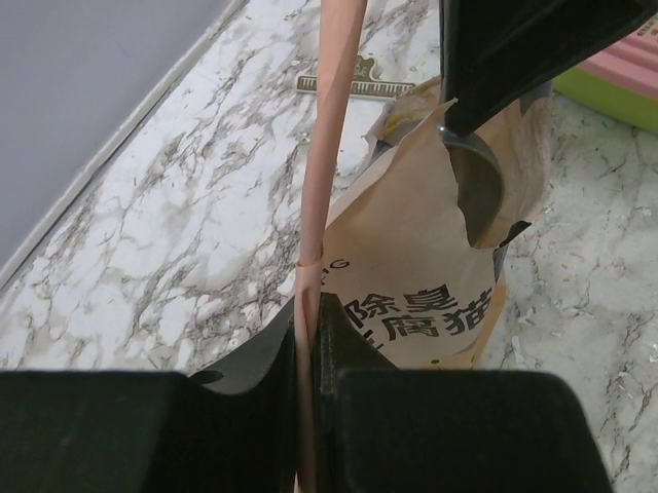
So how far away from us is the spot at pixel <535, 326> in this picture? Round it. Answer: 13 inches
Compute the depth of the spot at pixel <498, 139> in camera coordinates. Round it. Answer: 7 inches
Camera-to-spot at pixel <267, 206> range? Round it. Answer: 18 inches
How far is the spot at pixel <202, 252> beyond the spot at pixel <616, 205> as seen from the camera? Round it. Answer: 5 inches
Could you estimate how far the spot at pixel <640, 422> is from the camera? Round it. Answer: 11 inches
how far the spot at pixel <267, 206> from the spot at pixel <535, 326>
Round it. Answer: 11 inches
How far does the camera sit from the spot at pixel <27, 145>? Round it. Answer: 20 inches
